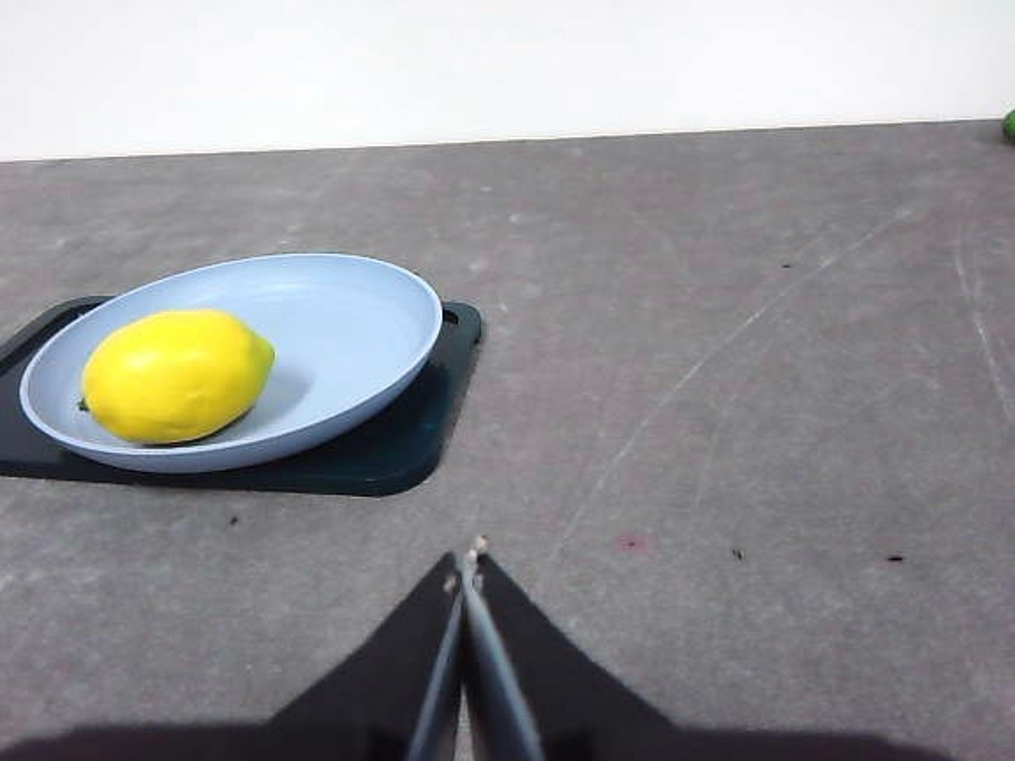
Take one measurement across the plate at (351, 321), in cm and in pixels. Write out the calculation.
Actual size ≈ 18.9 cm
Edge pixels: (21, 407), (439, 323)
Size in the image = √((439 − 21)² + (407 − 323)²) = 426 px
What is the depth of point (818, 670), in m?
0.243
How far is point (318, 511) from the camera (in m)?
0.325
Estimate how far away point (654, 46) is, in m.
0.683
